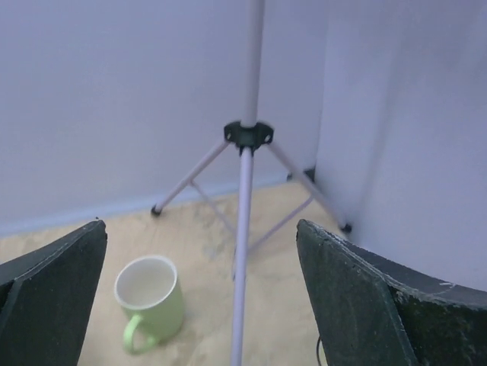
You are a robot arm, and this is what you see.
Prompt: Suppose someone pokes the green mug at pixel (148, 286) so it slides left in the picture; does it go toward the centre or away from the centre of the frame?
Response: away from the centre

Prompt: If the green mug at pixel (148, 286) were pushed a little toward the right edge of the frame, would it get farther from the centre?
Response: no

